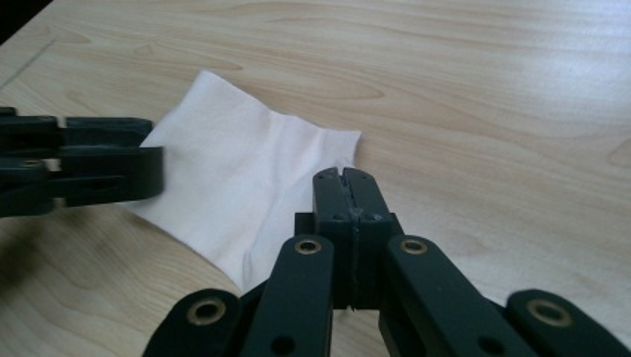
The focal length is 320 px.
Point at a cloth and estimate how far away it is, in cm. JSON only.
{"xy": [246, 152], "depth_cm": 16.4}
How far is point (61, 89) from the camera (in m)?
0.261
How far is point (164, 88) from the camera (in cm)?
22.6
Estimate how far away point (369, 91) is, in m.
0.176
